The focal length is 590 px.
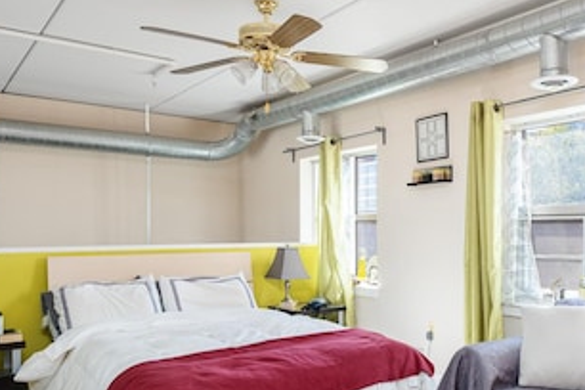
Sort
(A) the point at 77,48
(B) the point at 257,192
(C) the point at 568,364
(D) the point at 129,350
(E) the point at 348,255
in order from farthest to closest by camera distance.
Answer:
1. (B) the point at 257,192
2. (E) the point at 348,255
3. (A) the point at 77,48
4. (D) the point at 129,350
5. (C) the point at 568,364

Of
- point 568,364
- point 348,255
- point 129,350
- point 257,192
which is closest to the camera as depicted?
point 568,364

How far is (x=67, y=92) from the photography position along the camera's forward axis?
6154 mm

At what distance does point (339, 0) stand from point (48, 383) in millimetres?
2981

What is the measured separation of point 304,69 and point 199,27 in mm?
1404

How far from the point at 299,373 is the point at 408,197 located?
7.02 ft

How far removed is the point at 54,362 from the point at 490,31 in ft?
11.1

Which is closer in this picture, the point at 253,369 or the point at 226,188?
the point at 253,369

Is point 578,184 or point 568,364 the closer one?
point 568,364

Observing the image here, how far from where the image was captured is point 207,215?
7.23 m

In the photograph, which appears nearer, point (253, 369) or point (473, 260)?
point (253, 369)

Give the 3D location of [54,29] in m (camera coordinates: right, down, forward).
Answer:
(-1.53, -1.10, 4.27)

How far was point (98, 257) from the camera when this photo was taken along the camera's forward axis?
5.05m

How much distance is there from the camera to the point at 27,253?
15.9ft

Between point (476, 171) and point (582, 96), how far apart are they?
881 millimetres

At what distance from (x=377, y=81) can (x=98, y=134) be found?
3.00 m

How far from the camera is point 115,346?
3.61 m

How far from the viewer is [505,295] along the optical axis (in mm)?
3884

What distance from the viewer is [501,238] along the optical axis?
3.85 meters

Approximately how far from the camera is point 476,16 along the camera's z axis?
3658 millimetres

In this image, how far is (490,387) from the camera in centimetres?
283

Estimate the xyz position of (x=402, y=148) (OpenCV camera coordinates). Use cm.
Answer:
(94, -40, 487)

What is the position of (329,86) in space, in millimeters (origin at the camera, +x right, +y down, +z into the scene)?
(350, -942, 5155)
